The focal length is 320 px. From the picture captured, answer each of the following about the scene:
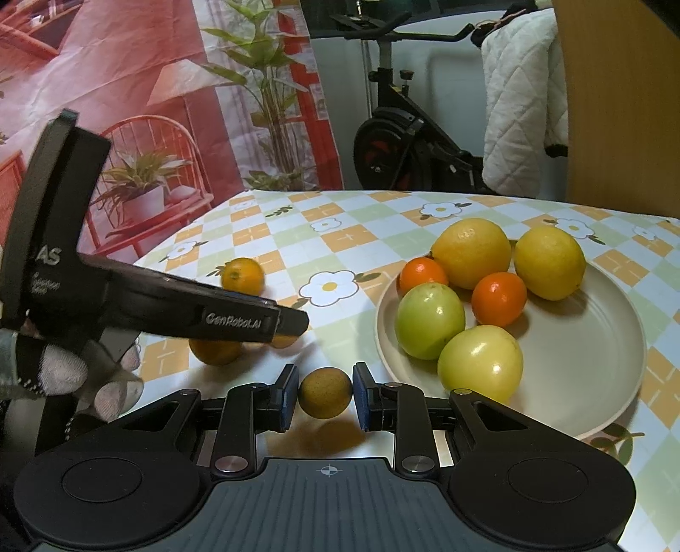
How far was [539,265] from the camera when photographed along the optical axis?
0.615ft

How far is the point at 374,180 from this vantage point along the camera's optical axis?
4.494 feet

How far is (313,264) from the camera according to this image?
1.103ft

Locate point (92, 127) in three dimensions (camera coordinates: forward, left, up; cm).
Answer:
(63.5, 68.5, 49.7)

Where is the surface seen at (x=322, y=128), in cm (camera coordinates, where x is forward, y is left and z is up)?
(104.8, 1.7, 62.0)

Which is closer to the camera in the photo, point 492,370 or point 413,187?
point 492,370

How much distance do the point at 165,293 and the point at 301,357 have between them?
0.136 metres

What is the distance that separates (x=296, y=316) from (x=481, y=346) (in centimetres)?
11.2

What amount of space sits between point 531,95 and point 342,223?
560 millimetres

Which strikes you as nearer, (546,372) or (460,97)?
(546,372)

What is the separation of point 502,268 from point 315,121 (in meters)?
1.034

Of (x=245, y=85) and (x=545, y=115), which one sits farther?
(x=245, y=85)

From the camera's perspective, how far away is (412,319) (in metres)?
0.183

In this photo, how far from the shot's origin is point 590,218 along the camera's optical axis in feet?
0.983

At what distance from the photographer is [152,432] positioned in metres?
0.063

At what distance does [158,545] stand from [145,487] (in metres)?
0.014

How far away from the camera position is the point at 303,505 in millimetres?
47

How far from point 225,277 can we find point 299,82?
97.8 cm

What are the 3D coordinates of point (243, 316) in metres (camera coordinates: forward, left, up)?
(0.141, 0.038, -0.008)

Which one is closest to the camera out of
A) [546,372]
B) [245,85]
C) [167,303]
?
[167,303]

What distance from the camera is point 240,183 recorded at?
3.245 feet

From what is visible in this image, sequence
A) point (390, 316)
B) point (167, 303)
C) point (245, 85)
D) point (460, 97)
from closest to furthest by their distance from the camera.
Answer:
point (167, 303)
point (390, 316)
point (245, 85)
point (460, 97)

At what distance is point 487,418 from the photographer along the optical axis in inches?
3.03
